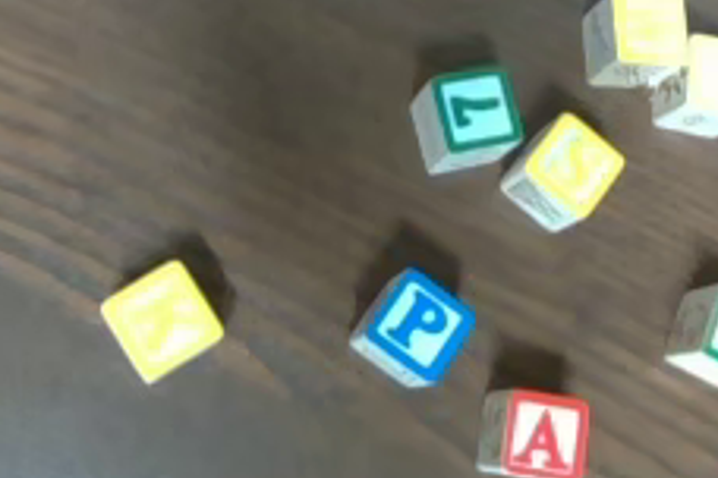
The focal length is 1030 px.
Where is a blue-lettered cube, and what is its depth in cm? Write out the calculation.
Location: (414, 328)
Edges: (384, 372), (443, 290)
Apparent span = sqrt((443 - 384)^2 + (372 - 290)^2) = 101 px
Actual span: about 3.5 cm
Depth = focal length * actual span / apparent span = 1030 * 3.5 / 101 = 35.7 cm
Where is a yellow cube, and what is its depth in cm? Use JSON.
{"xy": [706, 95], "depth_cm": 39.3}
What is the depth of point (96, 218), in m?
0.365
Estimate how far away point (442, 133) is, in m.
0.368
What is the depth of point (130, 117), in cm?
37.4
